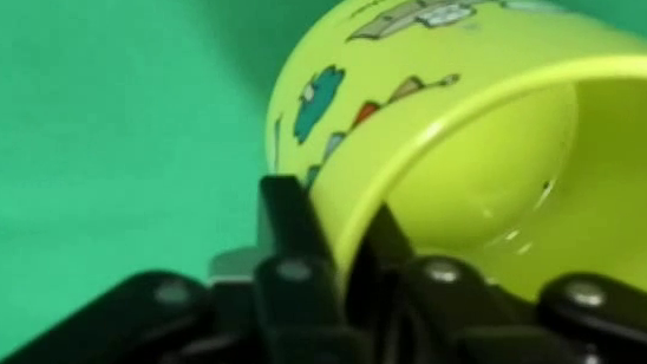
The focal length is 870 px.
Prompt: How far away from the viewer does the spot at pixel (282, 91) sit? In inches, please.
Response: I'd say 8.3 inches.

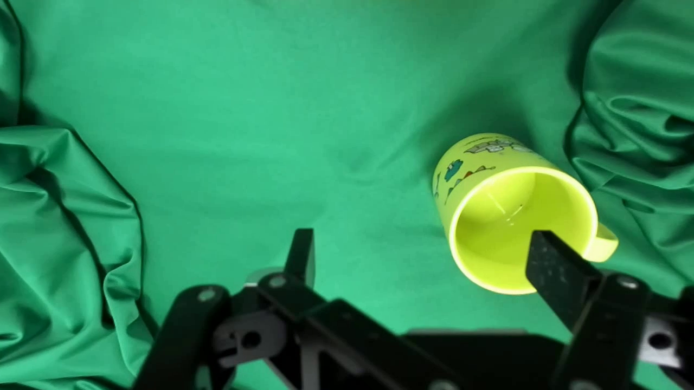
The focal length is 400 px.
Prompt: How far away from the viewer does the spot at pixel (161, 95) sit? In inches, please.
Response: I'd say 12.7 inches.

